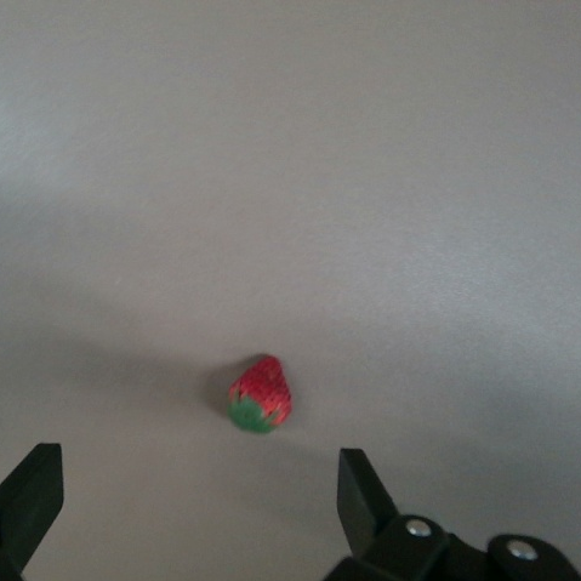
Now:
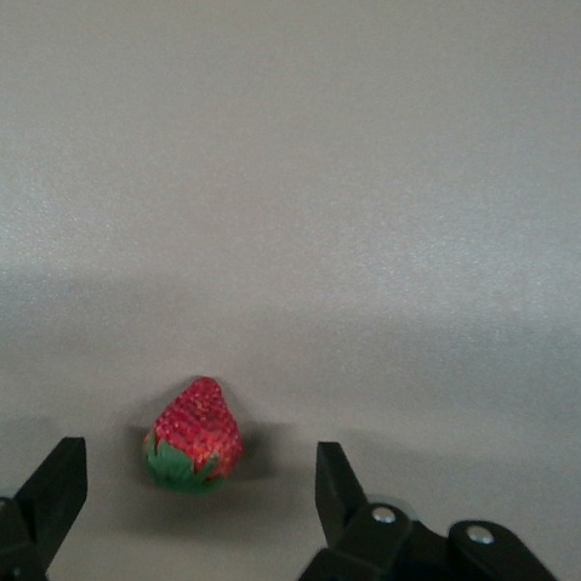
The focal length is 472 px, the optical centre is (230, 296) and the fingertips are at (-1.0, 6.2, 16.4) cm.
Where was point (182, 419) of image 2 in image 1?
[259, 383]
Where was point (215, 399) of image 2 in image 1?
[279, 373]
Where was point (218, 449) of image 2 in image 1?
[280, 406]
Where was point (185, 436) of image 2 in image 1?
[261, 394]
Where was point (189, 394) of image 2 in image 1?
[262, 367]
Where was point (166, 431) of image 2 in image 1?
[248, 388]
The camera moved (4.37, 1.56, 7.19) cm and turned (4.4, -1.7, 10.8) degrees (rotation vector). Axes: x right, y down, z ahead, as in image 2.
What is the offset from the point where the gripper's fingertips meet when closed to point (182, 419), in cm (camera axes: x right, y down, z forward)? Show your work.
Match in image 1: (259, 383)
Lens distortion: small
Corrected for the turn = (259, 383) rotated by (-4.4, 1.7, -10.8) degrees = (293, 413)
Disparity in x = 293 - 182 = 111 px
Pixels from centre = 293 - 230 = 63 px
Depth = (focal length * move right - pixels from centre * move ahead) / disparity = (472 * 4.37 - 63 * 7.19) / 111 = (2062.64 - 452.97) / 111 = 1609.67 / 111 = 14.5 cm
Right of the camera = (x - centre x) * depth / focal length = (182 - 230) * 14.5 / 472 = -1.5 cm
Down from the camera = (y - centre y) * depth / focal length = (419 - 296) * 14.5 / 472 = 3.8 cm
Offset = (right, down, depth) - fingertips = (-1.5, 3.8, 14.5) - (-1.0, 6.2, 16.4) = (-0.5, -2.4, -1.9) cm
Is that point where the fingertips would close? no
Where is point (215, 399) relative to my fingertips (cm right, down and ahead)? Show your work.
Match in image 1: (279, 373)
Lens distortion: small
Corrected for the turn = (279, 373) rotated by (-4.4, 1.7, -10.8) degrees = (311, 399)
Disparity in x = 311 - 215 = 96 px
Pixels from centre = 311 - 230 = 81 px
Depth = (focal length * move right - pixels from centre * move ahead) / disparity = (472 * 4.37 - 81 * 7.19) / 96 = (2062.64 - 582.39) / 96 = 1480.25 / 96 = 15.4 cm
Right of the camera = (x - centre x) * depth / focal length = (215 - 230) * 15.4 / 472 = -0.5 cm
Down from the camera = (y - centre y) * depth / focal length = (399 - 296) * 15.4 / 472 = 3.4 cm
Offset = (right, down, depth) - fingertips = (-0.5, 3.4, 15.4) - (-1.0, 6.2, 16.4) = (0.5, -2.8, -1.0) cm
Is that point where the fingertips would close? no
